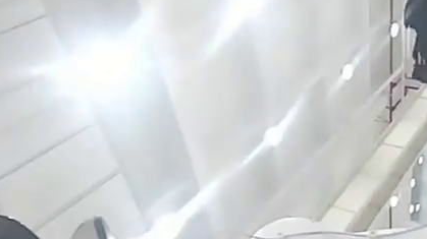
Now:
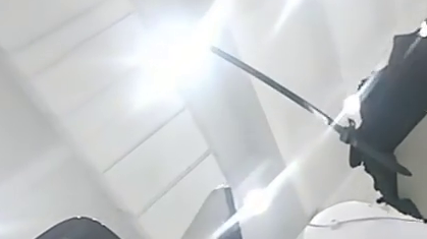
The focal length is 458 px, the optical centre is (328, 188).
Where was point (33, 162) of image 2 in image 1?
out of view
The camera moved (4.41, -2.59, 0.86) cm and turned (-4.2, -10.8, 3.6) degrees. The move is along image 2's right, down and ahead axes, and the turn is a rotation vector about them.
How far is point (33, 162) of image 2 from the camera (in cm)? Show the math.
Same point in image 1: out of view, so can't triangulate
Depth by eye ≈ 418.1 cm
